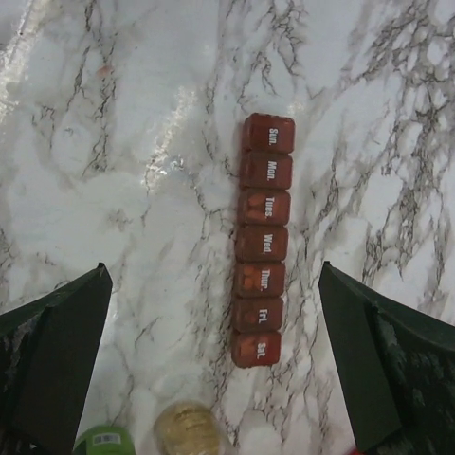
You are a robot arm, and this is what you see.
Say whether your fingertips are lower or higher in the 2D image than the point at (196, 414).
higher

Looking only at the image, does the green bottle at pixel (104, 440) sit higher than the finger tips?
no

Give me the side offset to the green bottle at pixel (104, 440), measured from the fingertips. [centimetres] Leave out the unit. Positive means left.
8.3

